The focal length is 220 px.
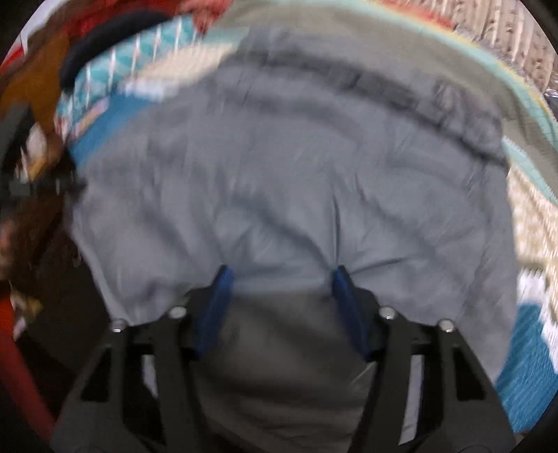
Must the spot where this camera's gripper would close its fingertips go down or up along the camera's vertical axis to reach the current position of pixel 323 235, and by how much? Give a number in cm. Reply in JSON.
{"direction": "up", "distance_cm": 2.7}

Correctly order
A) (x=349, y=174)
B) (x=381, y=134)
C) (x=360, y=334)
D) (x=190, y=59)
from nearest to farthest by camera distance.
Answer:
1. (x=360, y=334)
2. (x=349, y=174)
3. (x=381, y=134)
4. (x=190, y=59)

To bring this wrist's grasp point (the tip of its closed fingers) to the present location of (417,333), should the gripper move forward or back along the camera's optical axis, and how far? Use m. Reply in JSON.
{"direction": "back", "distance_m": 0.066}

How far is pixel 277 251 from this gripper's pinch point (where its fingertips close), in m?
0.018

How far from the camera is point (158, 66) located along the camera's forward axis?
0.487 metres

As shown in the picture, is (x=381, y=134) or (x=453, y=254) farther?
(x=381, y=134)

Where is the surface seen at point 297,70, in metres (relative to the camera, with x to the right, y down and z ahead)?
(0.021, -0.215, 0.254)

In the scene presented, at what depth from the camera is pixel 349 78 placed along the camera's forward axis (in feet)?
0.769

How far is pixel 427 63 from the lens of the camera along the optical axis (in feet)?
1.118

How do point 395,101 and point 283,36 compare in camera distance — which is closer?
point 395,101

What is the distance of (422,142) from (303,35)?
347mm

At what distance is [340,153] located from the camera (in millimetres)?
182

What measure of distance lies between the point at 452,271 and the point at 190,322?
17.0 cm

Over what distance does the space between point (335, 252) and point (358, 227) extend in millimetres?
24

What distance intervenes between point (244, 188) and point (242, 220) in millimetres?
27

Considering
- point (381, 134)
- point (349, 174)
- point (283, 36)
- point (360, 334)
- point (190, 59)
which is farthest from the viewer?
point (190, 59)

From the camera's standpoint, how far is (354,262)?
5.06 inches

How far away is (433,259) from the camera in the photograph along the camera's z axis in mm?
126

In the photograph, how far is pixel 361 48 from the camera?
1.021ft

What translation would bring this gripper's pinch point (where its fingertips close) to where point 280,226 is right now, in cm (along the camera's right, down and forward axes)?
(-0.2, -3.2, 0.8)

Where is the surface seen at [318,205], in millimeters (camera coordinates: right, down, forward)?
(25, -10, 145)

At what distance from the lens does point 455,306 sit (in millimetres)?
105

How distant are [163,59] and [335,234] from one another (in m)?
0.812

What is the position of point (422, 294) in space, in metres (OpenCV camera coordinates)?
(0.093, 0.050, 0.115)

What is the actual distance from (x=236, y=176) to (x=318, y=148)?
3.03 inches

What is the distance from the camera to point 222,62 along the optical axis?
28.6 centimetres

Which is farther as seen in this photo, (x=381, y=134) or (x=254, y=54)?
(x=254, y=54)
